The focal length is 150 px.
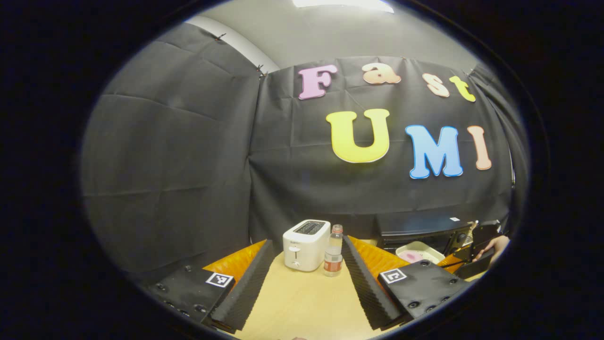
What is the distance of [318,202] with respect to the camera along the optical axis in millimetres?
775

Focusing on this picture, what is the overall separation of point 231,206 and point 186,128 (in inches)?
20.55

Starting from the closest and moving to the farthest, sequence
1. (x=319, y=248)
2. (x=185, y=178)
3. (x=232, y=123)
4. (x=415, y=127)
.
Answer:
(x=319, y=248) < (x=185, y=178) < (x=415, y=127) < (x=232, y=123)

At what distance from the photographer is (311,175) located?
2.649 ft

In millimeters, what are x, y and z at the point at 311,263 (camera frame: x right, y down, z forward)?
(33, 351, 431)

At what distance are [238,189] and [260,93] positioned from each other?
89.5 centimetres

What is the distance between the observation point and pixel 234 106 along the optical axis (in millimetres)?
835

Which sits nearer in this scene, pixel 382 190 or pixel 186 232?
pixel 186 232

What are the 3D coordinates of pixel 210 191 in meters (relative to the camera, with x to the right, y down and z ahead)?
(-0.451, 0.102, 0.643)

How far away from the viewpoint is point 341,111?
2.650ft

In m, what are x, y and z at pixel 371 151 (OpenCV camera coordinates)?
(0.346, -0.119, 0.695)

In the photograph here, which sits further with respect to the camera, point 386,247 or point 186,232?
point 186,232

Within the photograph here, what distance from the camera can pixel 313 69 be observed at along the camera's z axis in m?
0.967

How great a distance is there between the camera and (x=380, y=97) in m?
0.723

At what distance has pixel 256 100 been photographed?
1039mm

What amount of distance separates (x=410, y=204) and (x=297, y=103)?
975 mm

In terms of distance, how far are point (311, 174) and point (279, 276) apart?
577mm

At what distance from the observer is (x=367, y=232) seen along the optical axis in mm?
662

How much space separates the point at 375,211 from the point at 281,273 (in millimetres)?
531

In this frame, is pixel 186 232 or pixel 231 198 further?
pixel 231 198

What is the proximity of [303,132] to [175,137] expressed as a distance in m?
0.702

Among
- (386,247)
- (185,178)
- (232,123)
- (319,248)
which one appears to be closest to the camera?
(386,247)

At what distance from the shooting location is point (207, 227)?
57.7cm
